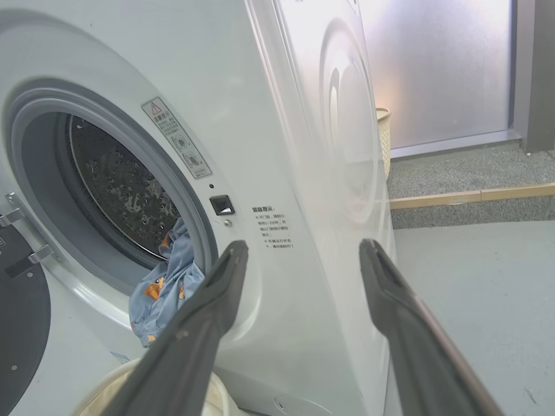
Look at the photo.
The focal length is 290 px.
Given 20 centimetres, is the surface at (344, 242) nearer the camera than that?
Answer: Nope
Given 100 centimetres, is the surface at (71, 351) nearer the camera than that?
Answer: Yep
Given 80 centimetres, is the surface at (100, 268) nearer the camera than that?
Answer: Yep
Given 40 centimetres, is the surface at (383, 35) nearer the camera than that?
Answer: Nope
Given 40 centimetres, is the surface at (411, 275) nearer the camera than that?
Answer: Nope
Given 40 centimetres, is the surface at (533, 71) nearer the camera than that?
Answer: Nope
